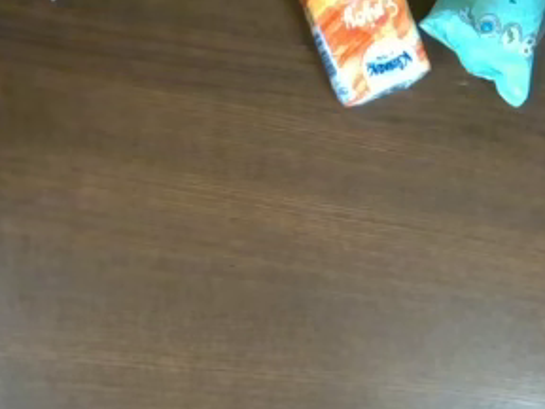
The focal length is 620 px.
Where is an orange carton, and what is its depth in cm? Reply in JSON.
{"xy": [358, 14], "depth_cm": 34.3}
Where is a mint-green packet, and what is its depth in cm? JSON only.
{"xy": [489, 16], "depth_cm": 33.8}
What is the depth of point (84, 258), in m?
0.363
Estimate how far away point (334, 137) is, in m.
0.377
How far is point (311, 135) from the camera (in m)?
0.375
